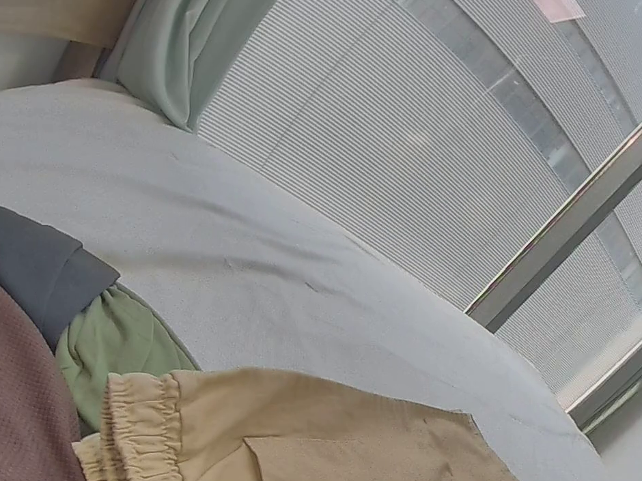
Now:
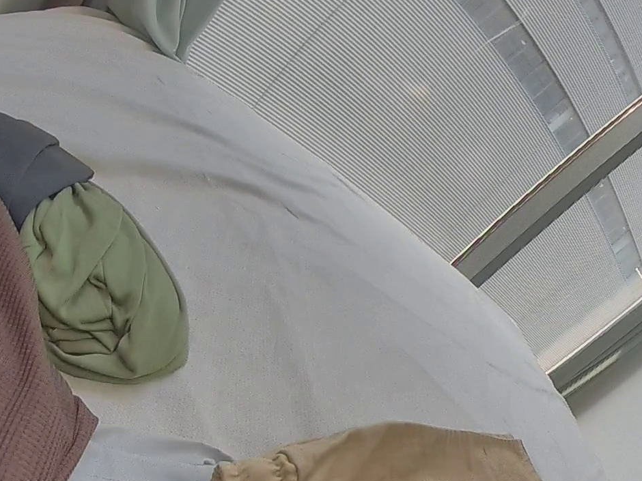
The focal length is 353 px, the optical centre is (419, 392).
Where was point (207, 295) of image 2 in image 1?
hidden
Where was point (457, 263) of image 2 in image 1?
[471, 311]
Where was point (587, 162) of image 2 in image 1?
[591, 198]
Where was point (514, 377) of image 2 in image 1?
[537, 424]
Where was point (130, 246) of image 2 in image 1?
[164, 359]
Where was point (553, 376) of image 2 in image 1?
[573, 412]
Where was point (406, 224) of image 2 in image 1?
[419, 275]
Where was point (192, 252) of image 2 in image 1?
[221, 346]
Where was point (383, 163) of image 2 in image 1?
[393, 218]
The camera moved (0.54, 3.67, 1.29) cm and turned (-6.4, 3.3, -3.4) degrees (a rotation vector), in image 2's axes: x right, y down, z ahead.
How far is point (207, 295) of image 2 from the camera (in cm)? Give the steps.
Match in image 1: hidden, so can't triangulate
Depth: about 24.7 cm
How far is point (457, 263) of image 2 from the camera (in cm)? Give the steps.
Match in image 1: (471, 311)
Lens distortion: small
With the camera's turn undone = (471, 311) rotated by (6.4, -3.3, 3.4) degrees = (458, 272)
Shift in y = 272 - 263 = 9 px, too small to triangulate
Depth: about 150.6 cm
